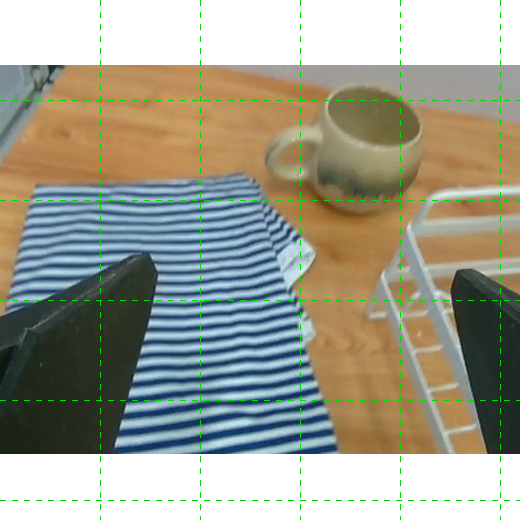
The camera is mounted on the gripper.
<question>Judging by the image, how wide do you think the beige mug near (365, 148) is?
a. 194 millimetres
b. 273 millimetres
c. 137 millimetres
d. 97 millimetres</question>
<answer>d</answer>
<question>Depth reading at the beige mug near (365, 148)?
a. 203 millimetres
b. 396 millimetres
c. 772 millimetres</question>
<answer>b</answer>
